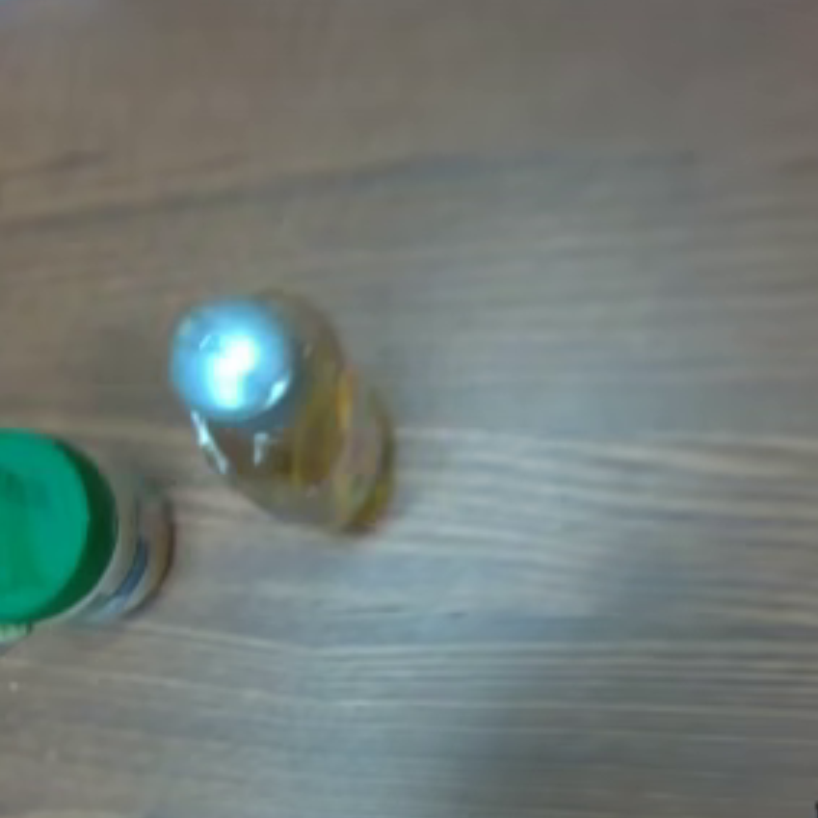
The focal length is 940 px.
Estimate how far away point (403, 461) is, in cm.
38.0
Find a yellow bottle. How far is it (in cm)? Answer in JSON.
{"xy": [290, 417], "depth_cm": 24.3}
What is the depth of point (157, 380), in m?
0.399
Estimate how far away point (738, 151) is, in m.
0.379
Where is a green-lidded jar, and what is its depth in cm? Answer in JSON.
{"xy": [39, 530], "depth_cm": 30.9}
